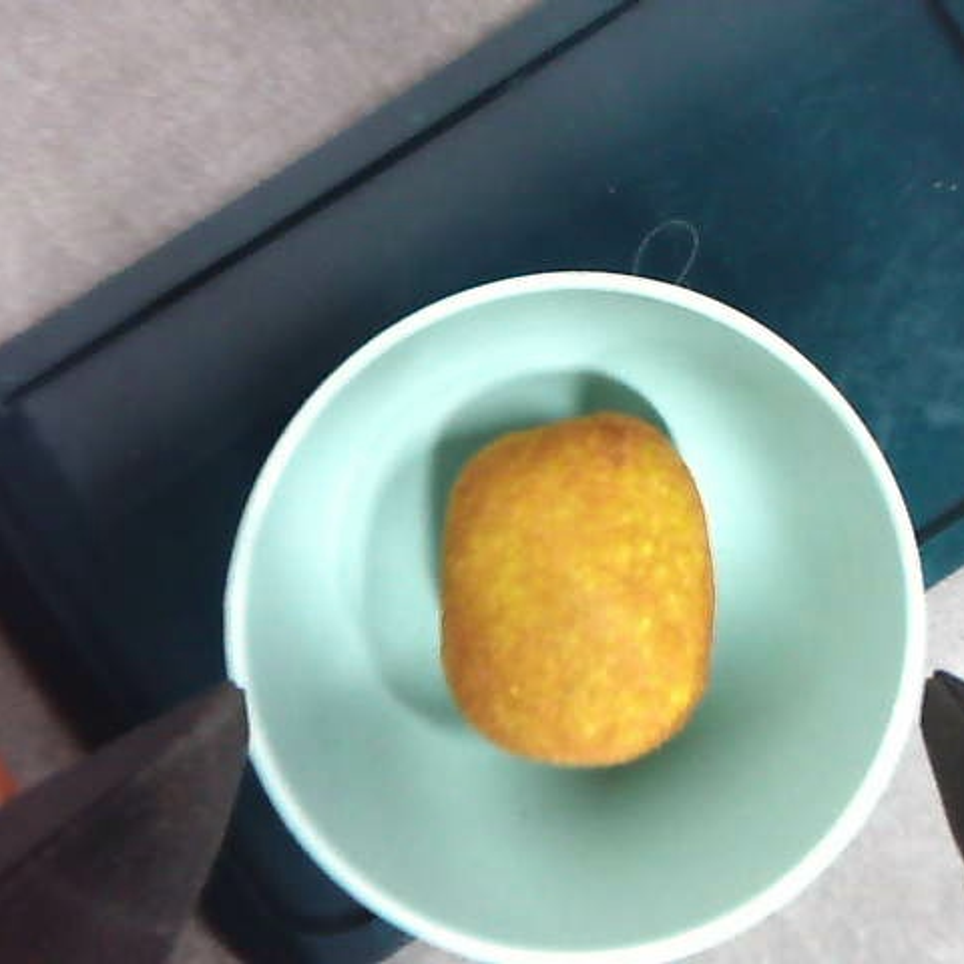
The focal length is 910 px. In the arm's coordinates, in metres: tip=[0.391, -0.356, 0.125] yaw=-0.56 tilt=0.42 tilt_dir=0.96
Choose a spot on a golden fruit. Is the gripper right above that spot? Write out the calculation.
Golden fruit: at (579, 587)
Where the gripper would land: (590, 658)
Offset right in the picture ~ -0.002 m
Offset up in the picture ~ 0.013 m
Picture right, in the arm's axes = (cos(yaw), sin(yaw)) = (cos(-0.56), sin(-0.56)) = (0.847, -0.531)
Picture up, in the arm's axes = (-sin(yaw), cos(yaw)) = (0.531, 0.847)
Move = offset right * picture right + offset up * picture up = -0.002 * (0.847, -0.531) + 0.013 * (0.531, 0.847) = (0.005, 0.012) m
New position = tip + move = (0.391, -0.356) + (0.005, 0.012) = (0.396, -0.344) m
Distance to move = sqrt(0.005**2 + 0.012**2) = 0.013 m
Lined up (within 0.02 m)? 0.013 < 0.02, so yes
